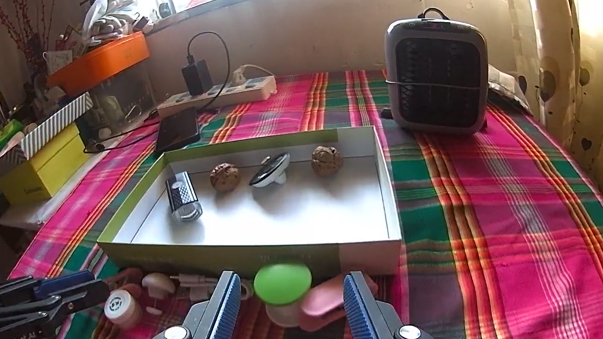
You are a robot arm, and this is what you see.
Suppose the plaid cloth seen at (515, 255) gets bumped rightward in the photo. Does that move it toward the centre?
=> no
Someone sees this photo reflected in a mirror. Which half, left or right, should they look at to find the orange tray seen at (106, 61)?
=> right
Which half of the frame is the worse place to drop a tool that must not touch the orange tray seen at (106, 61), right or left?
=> left
